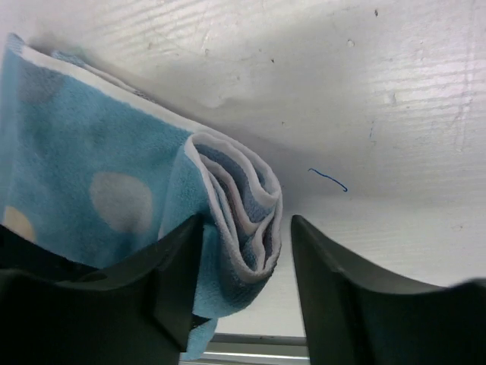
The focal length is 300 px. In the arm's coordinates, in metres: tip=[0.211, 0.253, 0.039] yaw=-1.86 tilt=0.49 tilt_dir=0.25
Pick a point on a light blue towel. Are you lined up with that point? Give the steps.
Light blue towel: at (105, 170)
Spot straight below the gripper: (246, 223)
Gap right in the image ≈ -0.087 m
Gap up in the image ≈ 0.015 m
Image right, in the arm's axes = (cos(yaw), sin(yaw)) = (cos(-1.86), sin(-1.86)) = (-0.285, -0.958)
Image up, in the arm's axes = (-sin(yaw), cos(yaw)) = (0.958, -0.285)
Move = gap right · image right + gap up · image up = -0.087 · (-0.285, -0.958) + 0.015 · (0.958, -0.285) = (0.039, 0.079) m
New position = tip + move = (0.211, 0.253) + (0.039, 0.079) = (0.250, 0.332) m
Length of the move = √(0.039² + 0.079²) = 0.088 m
Lined up (within 0.02 m)? 0.088 ≥ 0.02, so no
